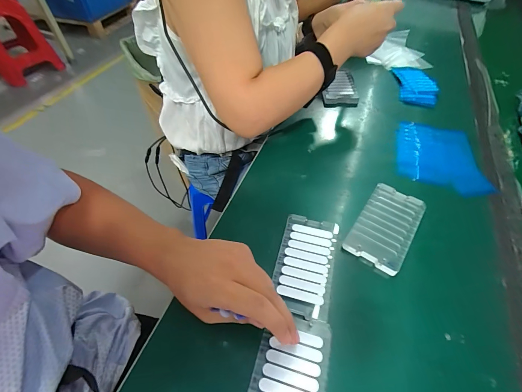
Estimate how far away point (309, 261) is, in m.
0.315
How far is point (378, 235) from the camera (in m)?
0.349
